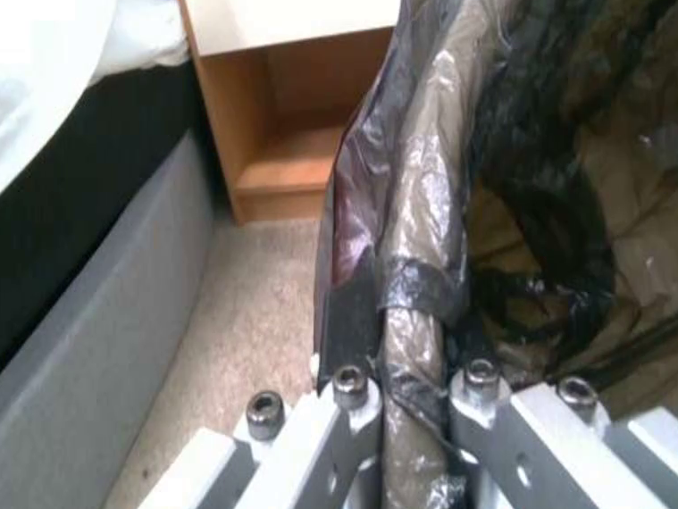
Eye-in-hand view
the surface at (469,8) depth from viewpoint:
13.9 cm
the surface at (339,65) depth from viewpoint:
109.6 cm
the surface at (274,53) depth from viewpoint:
109.8 cm
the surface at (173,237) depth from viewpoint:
70.7 cm
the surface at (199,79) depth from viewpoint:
81.8 cm
